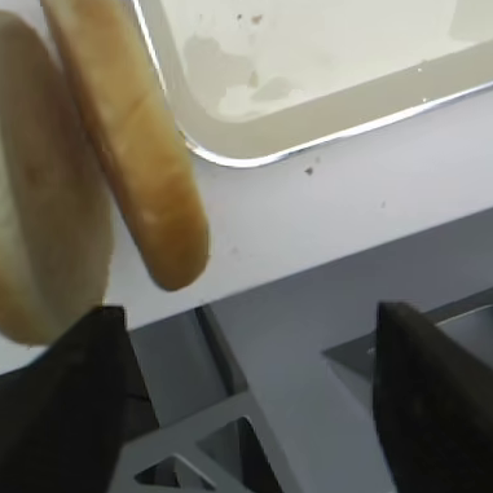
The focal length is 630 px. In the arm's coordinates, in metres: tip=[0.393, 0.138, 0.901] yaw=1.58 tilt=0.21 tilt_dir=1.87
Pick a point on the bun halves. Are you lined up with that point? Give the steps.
Bun halves: pixel (67, 157)
Where the gripper would land: (217, 262)
Error right in the image ≈ -0.038 m
Error up in the image ≈ 0.020 m
Image right, in the arm's axes = (cos(yaw), sin(yaw)) = (cos(1.58), sin(1.58)) = (-0.009, 1.000)
Image up, in the arm's axes = (-sin(yaw), cos(yaw)) = (-1.000, -0.009)
Move = error right × image right + error up × image up = -0.038 × (-0.009, 1.000) + 0.020 × (-1.000, -0.009) = (-0.020, -0.038) m
Goal = tip + move = (0.393, 0.138) + (-0.020, -0.038) = (0.373, 0.100) m
Length of the move = √((-0.020)² + (-0.038)²) = 0.043 m
Lined up (within 0.02 m)? 0.043 ≥ 0.02, so no
